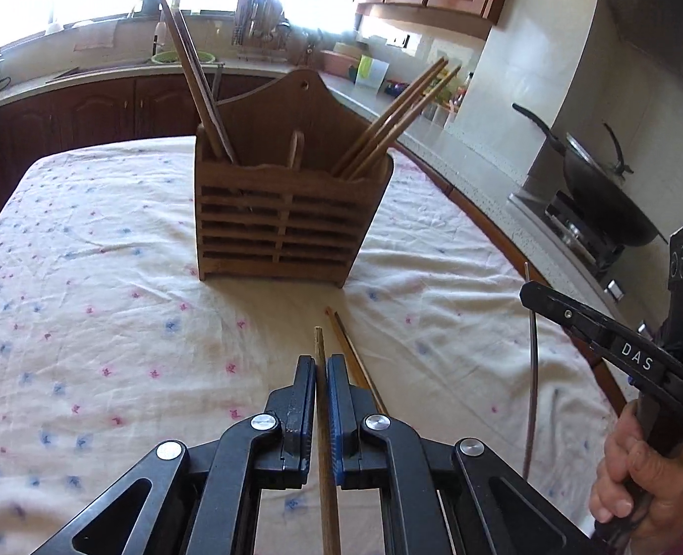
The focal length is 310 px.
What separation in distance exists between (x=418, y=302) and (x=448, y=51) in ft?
4.475

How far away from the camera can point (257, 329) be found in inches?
9.43

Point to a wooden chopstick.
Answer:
(325, 437)

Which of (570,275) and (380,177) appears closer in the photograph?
(380,177)

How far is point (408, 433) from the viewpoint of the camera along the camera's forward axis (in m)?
0.070

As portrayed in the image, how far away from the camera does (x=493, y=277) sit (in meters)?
0.415

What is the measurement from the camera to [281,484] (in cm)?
6.0

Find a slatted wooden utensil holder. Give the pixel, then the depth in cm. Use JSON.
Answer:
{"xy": [290, 219], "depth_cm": 23.7}

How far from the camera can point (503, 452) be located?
8.49 inches

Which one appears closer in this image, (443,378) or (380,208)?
(443,378)

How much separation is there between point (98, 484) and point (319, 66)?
6.118ft

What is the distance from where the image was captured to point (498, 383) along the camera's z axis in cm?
27.3

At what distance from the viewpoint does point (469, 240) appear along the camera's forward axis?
473 mm

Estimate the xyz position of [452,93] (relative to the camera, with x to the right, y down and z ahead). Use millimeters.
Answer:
(474, -761, 1050)

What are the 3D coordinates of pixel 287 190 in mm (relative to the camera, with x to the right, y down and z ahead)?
(-39, -64, 217)

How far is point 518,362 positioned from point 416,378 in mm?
150

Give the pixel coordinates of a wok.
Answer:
(600, 194)

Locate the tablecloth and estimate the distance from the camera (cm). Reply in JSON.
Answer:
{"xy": [85, 308], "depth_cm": 19.0}

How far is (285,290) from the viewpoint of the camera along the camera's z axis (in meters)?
0.280

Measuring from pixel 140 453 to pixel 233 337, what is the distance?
0.379 feet

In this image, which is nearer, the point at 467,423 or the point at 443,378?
the point at 467,423
